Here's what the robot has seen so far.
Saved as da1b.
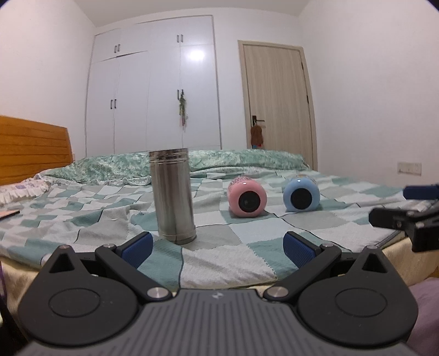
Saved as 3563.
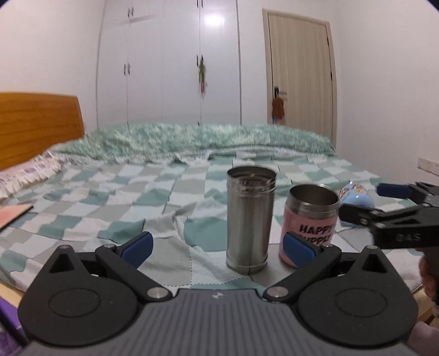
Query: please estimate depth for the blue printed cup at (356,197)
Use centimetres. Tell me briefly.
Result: Looks like 35.3 cm.
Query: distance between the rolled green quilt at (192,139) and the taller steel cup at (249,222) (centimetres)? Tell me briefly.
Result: 93.4 cm
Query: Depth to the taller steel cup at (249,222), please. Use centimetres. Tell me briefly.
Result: Approximately 24.8 cm.
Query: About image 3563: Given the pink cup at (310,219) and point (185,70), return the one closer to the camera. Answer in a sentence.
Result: The pink cup at (310,219) is closer.
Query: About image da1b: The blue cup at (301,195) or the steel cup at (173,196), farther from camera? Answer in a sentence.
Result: The blue cup is farther.
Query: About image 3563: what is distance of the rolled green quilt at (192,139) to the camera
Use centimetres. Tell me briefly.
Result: 111.6 cm or so.
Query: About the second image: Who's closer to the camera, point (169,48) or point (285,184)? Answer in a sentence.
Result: The nearer one is point (285,184).
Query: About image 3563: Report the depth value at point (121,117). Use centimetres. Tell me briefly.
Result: Roughly 212.8 cm.
